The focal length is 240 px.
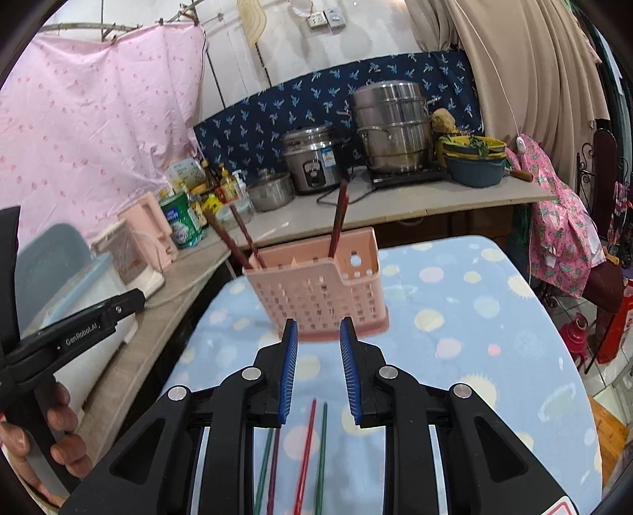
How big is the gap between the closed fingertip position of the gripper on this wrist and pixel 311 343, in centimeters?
26.6

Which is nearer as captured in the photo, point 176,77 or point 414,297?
point 414,297

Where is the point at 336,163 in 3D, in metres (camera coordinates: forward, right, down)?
(0.893, 0.073, -0.399)

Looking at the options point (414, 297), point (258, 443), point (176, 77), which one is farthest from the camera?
point (176, 77)

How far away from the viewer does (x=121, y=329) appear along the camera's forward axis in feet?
1.247

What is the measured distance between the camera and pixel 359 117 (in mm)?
724

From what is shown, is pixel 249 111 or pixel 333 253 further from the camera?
pixel 249 111

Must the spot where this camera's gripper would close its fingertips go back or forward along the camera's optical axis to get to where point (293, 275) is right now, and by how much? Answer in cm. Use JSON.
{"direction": "forward", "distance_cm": 18.7}

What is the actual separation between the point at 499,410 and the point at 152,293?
29.95 inches

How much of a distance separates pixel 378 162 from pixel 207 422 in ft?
2.860

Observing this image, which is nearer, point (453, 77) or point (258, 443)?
point (258, 443)

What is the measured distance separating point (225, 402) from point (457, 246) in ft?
1.766

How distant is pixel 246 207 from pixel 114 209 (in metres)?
0.515

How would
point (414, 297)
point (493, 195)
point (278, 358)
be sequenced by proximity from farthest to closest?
1. point (493, 195)
2. point (414, 297)
3. point (278, 358)

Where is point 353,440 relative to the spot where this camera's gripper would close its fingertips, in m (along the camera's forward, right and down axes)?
(0.103, 0.040, 0.166)

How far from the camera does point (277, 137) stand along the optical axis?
1.086 meters

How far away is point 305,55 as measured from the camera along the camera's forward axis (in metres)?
0.897

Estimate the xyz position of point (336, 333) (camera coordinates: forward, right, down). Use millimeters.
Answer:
(370, 28, 104)

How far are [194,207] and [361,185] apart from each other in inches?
27.76

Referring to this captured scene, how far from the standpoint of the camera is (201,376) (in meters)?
0.375

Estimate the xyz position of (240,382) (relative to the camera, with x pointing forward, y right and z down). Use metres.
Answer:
(0.071, -0.025, 0.038)

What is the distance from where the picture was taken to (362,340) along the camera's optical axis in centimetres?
36.0

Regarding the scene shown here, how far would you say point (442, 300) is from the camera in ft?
1.212

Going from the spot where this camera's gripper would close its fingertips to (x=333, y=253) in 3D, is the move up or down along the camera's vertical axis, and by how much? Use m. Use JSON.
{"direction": "up", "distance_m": 0.052}

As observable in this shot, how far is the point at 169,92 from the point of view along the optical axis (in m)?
0.776

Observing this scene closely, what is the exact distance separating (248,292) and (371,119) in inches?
25.80

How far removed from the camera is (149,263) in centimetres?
62.3
